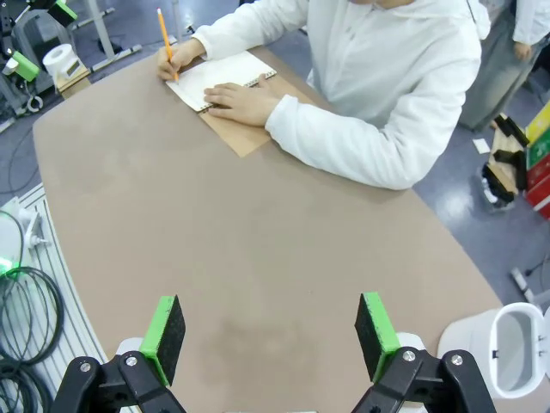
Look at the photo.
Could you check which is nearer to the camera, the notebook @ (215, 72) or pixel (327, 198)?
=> Depth-wise, of the notebook @ (215, 72) and pixel (327, 198), the nearer is pixel (327, 198).
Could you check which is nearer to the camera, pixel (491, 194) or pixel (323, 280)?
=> Depth-wise, of pixel (491, 194) and pixel (323, 280), the nearer is pixel (323, 280).
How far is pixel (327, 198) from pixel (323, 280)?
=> The distance separating pixel (327, 198) and pixel (323, 280) is roughly 14.4 centimeters.
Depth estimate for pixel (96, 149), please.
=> Pixel (96, 149) lies at roughly 54.4 centimeters from the camera.
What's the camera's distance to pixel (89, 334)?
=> Pixel (89, 334) appears at a camera distance of 52.0 centimeters.
